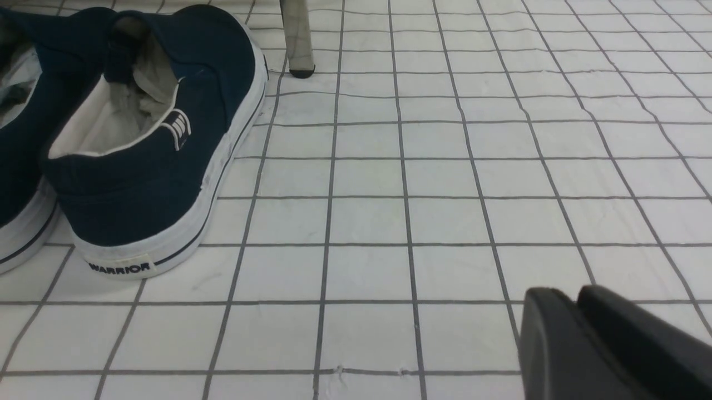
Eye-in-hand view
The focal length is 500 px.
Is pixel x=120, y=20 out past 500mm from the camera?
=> no
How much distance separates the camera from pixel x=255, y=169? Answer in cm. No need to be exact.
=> 34cm
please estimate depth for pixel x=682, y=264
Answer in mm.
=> 279mm
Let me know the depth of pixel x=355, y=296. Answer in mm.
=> 263mm
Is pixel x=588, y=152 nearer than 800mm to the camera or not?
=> yes
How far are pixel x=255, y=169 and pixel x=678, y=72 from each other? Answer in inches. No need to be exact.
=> 14in
